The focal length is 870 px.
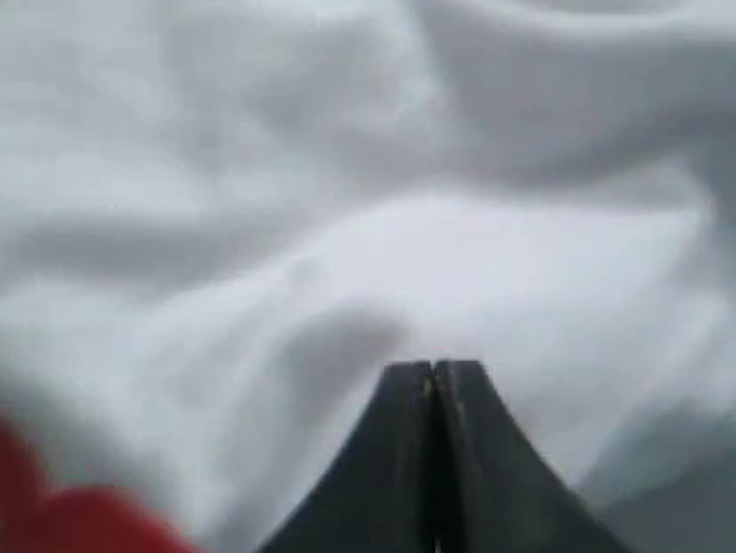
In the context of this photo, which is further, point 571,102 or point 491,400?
point 571,102

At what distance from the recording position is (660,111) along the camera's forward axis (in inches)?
7.70

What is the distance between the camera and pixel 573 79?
0.201 meters

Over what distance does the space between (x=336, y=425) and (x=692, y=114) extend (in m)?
0.106

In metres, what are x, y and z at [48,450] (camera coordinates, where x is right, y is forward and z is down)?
(-0.056, 0.165, 0.030)

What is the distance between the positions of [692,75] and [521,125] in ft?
0.132

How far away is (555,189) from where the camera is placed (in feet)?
0.646

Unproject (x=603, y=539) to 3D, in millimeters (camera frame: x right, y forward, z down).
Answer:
(20, 75, 22)

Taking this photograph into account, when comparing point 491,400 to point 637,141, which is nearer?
point 491,400

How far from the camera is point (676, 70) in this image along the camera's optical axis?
0.637 ft

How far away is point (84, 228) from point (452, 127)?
8.5cm

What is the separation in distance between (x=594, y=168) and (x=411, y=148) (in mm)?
43

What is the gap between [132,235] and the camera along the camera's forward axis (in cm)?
18.6

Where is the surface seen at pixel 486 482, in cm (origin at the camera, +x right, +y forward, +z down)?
(1.1, 8.5, 2.0)

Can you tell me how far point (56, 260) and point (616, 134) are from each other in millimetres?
124

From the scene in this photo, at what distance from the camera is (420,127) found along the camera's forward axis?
8.09 inches

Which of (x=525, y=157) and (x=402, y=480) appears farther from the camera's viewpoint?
(x=525, y=157)

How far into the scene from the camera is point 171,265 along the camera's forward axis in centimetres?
18.6

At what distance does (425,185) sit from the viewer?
0.659 feet

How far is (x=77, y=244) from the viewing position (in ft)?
0.600

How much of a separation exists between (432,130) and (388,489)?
0.435ft
